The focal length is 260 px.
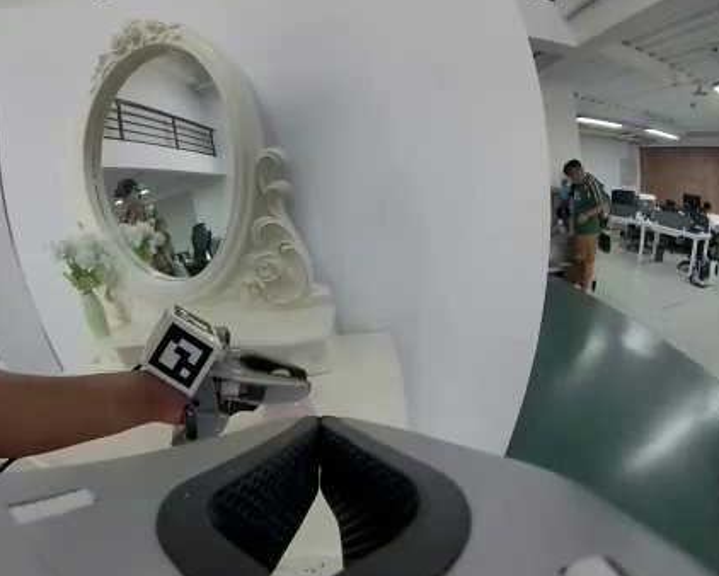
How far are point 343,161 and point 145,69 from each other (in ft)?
1.788

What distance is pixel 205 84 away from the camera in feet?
1.300

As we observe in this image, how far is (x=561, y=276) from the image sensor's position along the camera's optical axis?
3.174 meters

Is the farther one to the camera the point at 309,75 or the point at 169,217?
the point at 169,217

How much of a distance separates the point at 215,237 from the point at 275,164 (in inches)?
8.90

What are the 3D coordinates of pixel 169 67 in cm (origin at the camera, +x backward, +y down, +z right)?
(-37.3, -50.4, -41.0)

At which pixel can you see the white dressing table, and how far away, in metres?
(363, 355), 0.543 metres

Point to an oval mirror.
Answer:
(161, 169)

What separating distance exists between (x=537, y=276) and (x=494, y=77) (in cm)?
46.0

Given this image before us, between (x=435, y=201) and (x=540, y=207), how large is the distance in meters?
0.261

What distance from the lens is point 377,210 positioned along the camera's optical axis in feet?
1.691

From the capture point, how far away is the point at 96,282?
0.459 m

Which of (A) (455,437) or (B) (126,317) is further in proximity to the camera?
(A) (455,437)

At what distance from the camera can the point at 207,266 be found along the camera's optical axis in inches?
21.28

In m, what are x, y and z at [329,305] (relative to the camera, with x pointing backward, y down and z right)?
(-0.553, 0.039, -0.064)

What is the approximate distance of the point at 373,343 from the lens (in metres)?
0.586

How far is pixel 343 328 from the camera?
610 millimetres

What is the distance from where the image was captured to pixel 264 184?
460 mm

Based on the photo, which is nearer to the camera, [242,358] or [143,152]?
[242,358]
